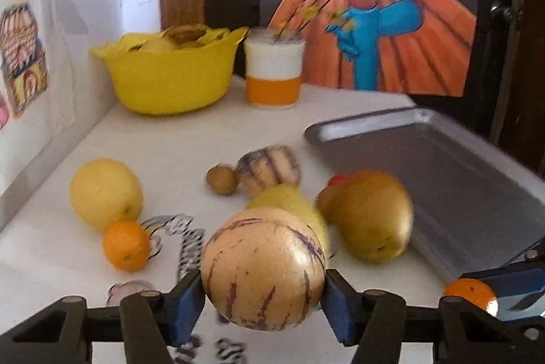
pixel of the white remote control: no white remote control in this image
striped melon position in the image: column 263, row 269
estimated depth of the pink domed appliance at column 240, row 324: no pink domed appliance in view
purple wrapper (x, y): not in view
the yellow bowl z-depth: 40.1cm
